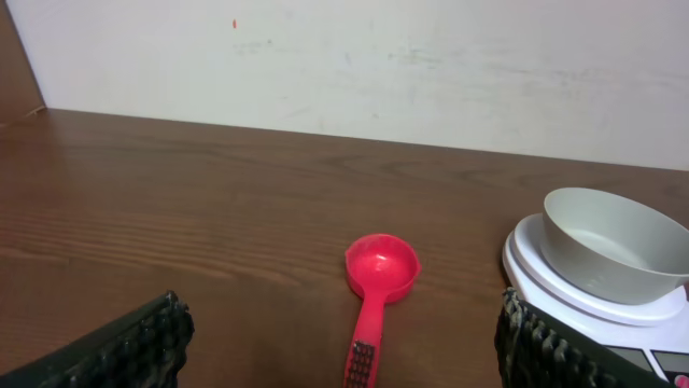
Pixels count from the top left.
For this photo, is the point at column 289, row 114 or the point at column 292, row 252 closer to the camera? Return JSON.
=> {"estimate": "point at column 292, row 252"}
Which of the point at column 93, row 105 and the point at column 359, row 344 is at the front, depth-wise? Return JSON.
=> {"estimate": "point at column 359, row 344"}
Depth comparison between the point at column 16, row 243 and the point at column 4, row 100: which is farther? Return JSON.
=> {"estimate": "point at column 4, row 100"}
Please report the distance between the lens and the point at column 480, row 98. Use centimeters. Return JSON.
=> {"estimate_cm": 56.9}
